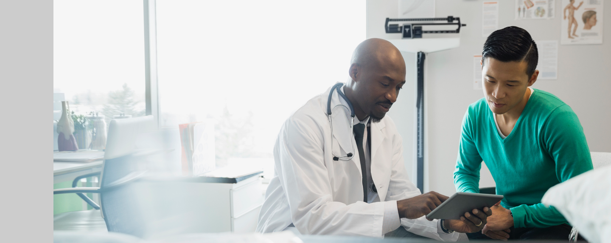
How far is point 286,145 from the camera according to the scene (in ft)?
3.87

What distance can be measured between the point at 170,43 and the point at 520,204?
8.32ft

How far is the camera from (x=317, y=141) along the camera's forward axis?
1219 millimetres

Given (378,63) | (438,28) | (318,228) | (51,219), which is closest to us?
(51,219)

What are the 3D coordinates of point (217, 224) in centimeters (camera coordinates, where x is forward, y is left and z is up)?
(192, 51, -59)

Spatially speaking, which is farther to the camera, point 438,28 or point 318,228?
point 438,28

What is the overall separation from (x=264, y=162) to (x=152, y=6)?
1.51 m

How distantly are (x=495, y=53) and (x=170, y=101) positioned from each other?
2.37 meters

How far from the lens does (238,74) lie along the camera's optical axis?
8.64 ft

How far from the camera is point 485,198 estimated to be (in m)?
0.99

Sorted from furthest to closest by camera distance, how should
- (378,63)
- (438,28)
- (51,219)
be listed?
(438,28)
(378,63)
(51,219)

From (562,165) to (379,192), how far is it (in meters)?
0.62

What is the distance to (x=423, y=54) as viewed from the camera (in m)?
2.36

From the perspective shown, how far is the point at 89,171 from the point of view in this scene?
126cm

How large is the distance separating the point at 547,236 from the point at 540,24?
1.83 metres

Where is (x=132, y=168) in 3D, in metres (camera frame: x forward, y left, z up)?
(1.34, 0.70, -0.19)

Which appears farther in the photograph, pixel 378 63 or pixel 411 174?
pixel 411 174

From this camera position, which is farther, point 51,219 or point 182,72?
point 182,72

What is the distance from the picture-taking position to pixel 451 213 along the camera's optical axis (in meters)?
1.02

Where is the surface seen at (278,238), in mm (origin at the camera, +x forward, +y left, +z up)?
(457, 37, -160)

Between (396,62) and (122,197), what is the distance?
119 cm

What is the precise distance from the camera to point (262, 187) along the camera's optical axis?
2643 mm

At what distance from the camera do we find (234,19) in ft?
8.64
